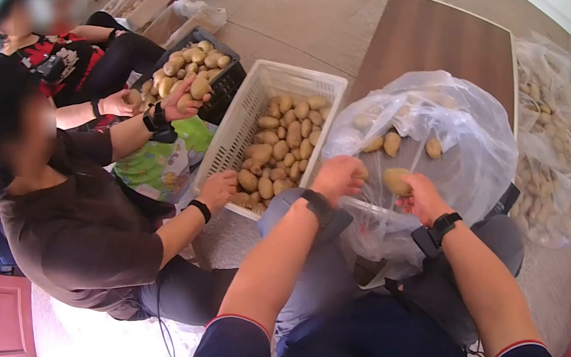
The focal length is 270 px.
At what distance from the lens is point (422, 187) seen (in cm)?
47.7

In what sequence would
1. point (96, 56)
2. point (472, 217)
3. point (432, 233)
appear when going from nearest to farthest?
point (432, 233) → point (472, 217) → point (96, 56)

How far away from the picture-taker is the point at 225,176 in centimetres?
71.6

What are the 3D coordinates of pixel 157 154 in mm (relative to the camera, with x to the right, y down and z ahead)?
(-366, -67, 695)

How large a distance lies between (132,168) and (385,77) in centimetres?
80.1

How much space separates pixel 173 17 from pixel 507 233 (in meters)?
1.863

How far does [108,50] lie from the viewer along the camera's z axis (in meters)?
0.872

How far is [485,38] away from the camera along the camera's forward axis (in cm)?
71.5

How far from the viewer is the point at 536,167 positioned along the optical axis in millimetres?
710

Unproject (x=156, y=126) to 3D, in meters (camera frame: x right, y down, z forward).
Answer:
(-0.333, -0.132, 0.620)

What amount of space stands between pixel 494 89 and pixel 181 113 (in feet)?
3.130

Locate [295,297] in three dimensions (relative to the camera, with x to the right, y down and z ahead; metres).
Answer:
(0.014, 0.244, 0.513)

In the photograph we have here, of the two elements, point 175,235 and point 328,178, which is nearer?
point 328,178

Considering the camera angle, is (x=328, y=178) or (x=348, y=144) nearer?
(x=328, y=178)

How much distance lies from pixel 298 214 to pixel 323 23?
1136 mm

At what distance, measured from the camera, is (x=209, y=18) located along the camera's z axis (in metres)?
1.126

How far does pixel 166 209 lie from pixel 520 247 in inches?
38.45

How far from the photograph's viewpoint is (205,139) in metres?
0.854

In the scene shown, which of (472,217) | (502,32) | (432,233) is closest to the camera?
(432,233)

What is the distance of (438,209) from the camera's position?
0.444m

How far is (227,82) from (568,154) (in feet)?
4.669

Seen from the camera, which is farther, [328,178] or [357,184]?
[357,184]

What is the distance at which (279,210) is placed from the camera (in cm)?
53.8
